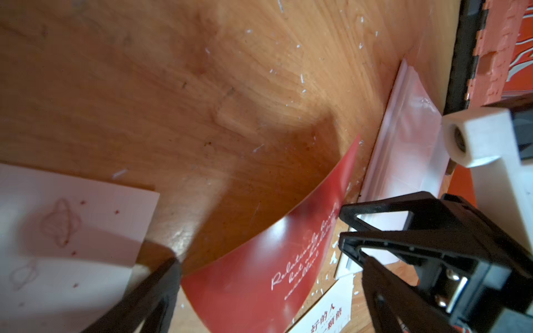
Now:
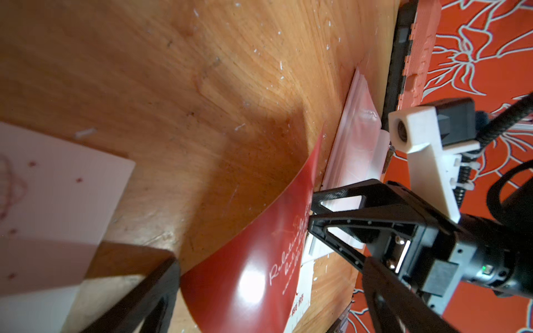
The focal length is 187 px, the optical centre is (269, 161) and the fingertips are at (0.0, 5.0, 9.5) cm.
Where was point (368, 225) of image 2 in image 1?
[409, 251]
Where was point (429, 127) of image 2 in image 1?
[500, 136]
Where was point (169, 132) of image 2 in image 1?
[189, 163]
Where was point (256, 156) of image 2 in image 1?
[277, 173]
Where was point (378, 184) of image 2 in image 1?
[430, 200]
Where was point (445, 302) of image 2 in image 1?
out of view
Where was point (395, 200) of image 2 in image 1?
[450, 223]
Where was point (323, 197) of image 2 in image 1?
[359, 210]
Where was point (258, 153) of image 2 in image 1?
[279, 170]
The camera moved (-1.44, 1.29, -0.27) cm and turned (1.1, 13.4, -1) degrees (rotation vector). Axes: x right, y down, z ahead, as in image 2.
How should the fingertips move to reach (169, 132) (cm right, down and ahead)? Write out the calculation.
Same point in image 1: (189, 163)
Lens distortion: small
Corrected for the turn = (189, 163) rotated by (-1.1, -13.4, 1) degrees = (130, 165)
Parallax in x = 130 - 169 = -39 px
Pixels from centre = 130 - 269 = -139 px
Depth = (focal length × move right - pixels from centre × move ahead) / parallax = (187 × (-1.44) - (-139) × (-0.27)) / (-39) = (-269.28 - 37.53) / (-39) = -306.81 / (-39) = 7.9 cm
Right of the camera = (x - centre x) × depth / focal length = (169 - 269) × 7.9 / 187 = -4.2 cm
Down from the camera = (y - centre y) × depth / focal length = (132 - 161) × 7.9 / 187 = -1.2 cm
Offset = (right, down, depth) - fingertips = (-4.2, -1.2, 7.9) - (0.0, 5.0, 9.5) = (-4.2, -6.2, -1.6) cm
Between the fingers? no
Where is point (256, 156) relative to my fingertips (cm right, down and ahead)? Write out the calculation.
Same point in image 1: (277, 173)
Lens distortion: small
Corrected for the turn = (277, 173) rotated by (-1.1, -13.4, 1) degrees = (233, 177)
Parallax in x = 233 - 256 = -23 px
Pixels from centre = 233 - 269 = -36 px
Depth = (focal length × move right - pixels from centre × move ahead) / parallax = (187 × (-1.44) - (-36) × (-0.27)) / (-23) = (-269.28 - 9.72) / (-23) = -279 / (-23) = 12.1 cm
Right of the camera = (x - centre x) × depth / focal length = (256 - 269) × 12.1 / 187 = -0.8 cm
Down from the camera = (y - centre y) × depth / focal length = (156 - 161) × 12.1 / 187 = -0.3 cm
Offset = (right, down, depth) - fingertips = (-0.8, -0.3, 12.1) - (0.0, 5.0, 9.5) = (-0.8, -5.3, 2.6) cm
Between the fingers? no
